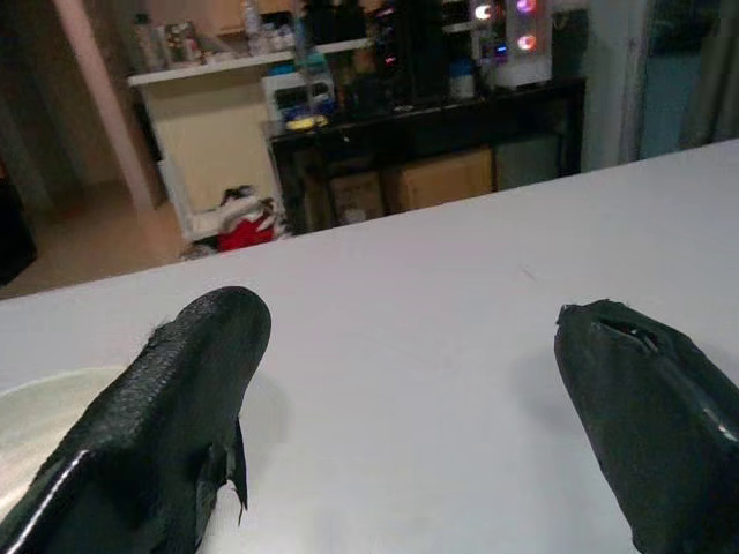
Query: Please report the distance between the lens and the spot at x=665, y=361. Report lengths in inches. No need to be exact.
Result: 3
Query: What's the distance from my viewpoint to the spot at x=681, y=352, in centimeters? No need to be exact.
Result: 7
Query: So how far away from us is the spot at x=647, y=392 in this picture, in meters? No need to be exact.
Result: 0.07
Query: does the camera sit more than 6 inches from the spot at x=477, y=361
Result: yes
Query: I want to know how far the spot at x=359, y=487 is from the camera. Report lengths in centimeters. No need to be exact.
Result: 25
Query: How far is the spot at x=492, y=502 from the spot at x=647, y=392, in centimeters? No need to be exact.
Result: 18
